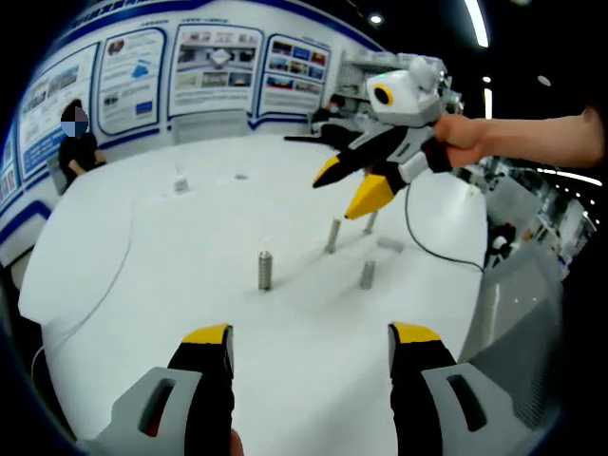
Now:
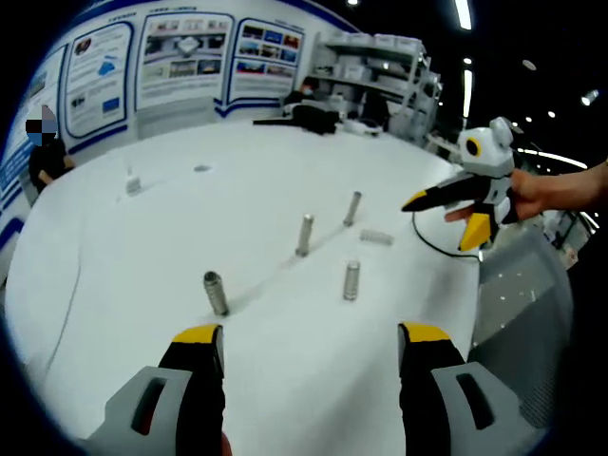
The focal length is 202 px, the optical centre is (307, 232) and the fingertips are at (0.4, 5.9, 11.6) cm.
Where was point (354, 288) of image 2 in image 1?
[370, 284]
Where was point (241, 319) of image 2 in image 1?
[274, 300]
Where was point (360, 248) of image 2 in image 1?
[376, 252]
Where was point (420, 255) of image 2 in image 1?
[426, 261]
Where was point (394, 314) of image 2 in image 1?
[400, 313]
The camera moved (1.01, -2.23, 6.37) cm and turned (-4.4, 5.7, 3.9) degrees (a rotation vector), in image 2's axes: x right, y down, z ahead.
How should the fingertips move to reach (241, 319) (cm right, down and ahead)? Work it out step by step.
Same point in image 1: (274, 300)
Lens distortion: too large to triangulate
Estimated depth ≈ 17.5 cm
Right of the camera ≈ -6.4 cm
Down from the camera ≈ 8.5 cm
Offset = (right, down, depth) - fingertips = (-6.4, 8.5, 17.5) - (0.4, 5.9, 11.6) = (-6.8, 2.6, 5.9) cm
Is that point where the fingertips would close? no
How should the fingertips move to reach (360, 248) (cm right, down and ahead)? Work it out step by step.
Same point in image 1: (376, 252)
Lens distortion: small
With the camera's turn undone = (376, 252) rotated by (4.4, -5.7, -3.9) degrees = (355, 232)
Disparity in y = 232 - 248 = -16 px
Pixels from centre = 232 - 232 = 0 px
Depth = (focal length · move down - pixels from centre · move ahead) / disparity = (202 · (-2.23) - 0 · 6.37) / (-16) = (-450.46 - 0) / (-16) = -450.46 / (-16) = 28.2 cm
Right of the camera ≈ 7.6 cm
Down from the camera ≈ 2.3 cm
Offset = (right, down, depth) - fingertips = (7.6, 2.3, 28.2) - (0.4, 5.9, 11.6) = (7.2, -3.6, 16.6) cm
Is that point where the fingertips would close? no
